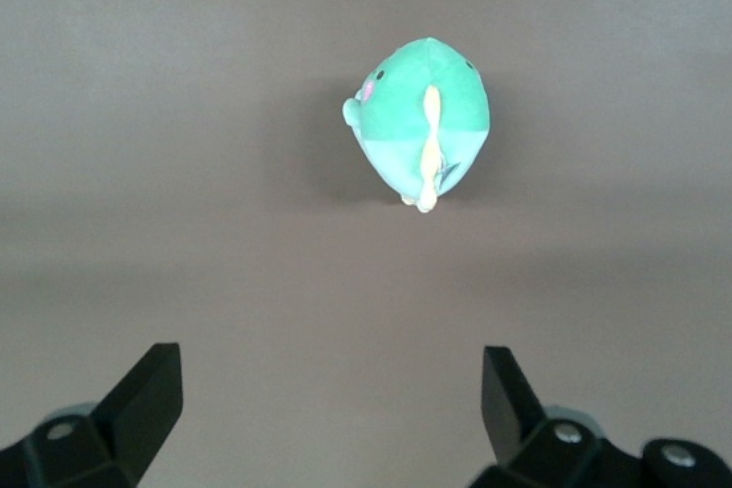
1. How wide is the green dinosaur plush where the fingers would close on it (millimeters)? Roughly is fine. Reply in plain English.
I'd say 109 millimeters.
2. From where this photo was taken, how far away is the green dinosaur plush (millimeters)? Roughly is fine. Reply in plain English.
The camera is 375 millimeters from the green dinosaur plush.
